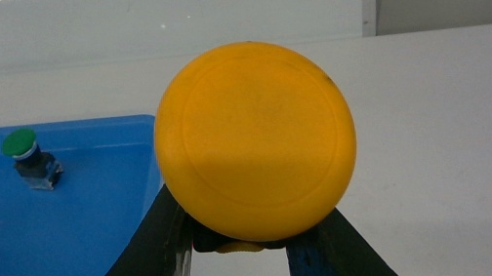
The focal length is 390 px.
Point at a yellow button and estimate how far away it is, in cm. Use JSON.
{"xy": [256, 130], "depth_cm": 7.0}
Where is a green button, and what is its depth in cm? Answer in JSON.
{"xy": [20, 141], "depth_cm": 42.2}
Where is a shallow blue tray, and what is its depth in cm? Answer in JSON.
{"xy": [21, 249], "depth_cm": 40.7}
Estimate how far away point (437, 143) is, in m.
0.423
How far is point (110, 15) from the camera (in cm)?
63.5
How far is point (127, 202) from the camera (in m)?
0.427
